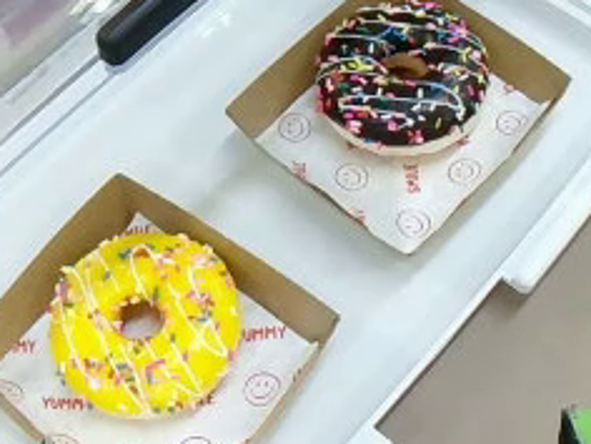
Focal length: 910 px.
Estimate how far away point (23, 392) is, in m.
0.43
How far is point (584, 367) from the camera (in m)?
0.43
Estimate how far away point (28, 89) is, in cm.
31.8
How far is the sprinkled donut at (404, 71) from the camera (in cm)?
48.4
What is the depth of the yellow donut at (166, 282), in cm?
44.1
